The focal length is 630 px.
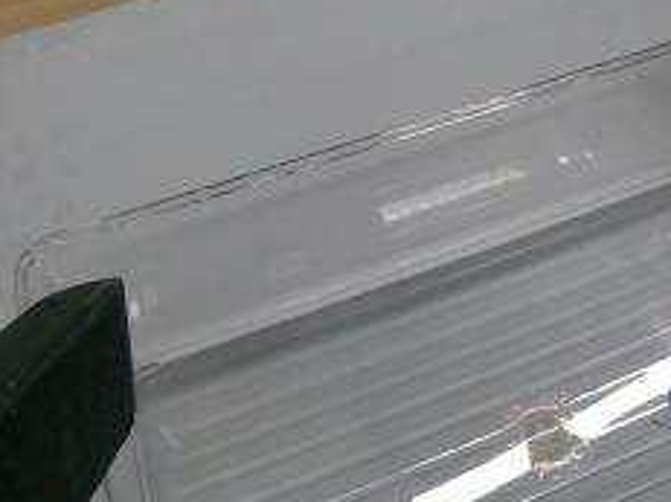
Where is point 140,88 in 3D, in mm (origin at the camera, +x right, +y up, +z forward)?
(-97, 81, 316)

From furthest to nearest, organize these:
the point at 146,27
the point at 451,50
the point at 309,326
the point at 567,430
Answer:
the point at 146,27
the point at 451,50
the point at 309,326
the point at 567,430

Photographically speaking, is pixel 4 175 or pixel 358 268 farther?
pixel 4 175

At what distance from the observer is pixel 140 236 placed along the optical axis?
0.26 metres

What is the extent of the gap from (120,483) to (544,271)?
6.65 inches

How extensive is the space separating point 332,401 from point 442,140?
5.20 inches

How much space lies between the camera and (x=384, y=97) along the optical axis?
30.3 cm

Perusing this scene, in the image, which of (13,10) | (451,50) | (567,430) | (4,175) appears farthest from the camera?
(13,10)

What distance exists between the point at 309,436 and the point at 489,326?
7.6 centimetres

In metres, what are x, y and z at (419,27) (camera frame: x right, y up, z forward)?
(0.044, 0.117, 0.332)

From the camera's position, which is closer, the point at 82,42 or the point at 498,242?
the point at 498,242

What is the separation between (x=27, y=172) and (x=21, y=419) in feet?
0.82

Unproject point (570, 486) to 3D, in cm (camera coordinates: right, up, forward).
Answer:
(7.3, -7.3, 19.4)

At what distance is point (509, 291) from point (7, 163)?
0.23m

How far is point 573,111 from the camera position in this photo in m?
0.29

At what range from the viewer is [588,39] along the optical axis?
0.32 m

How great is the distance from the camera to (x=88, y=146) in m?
0.29

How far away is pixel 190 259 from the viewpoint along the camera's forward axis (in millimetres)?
253

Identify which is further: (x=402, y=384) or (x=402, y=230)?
(x=402, y=230)

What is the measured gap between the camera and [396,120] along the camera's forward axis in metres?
0.29

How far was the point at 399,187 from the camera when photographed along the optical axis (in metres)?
0.27

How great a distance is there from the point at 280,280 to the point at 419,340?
0.06 meters

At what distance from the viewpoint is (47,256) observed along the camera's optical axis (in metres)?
0.17
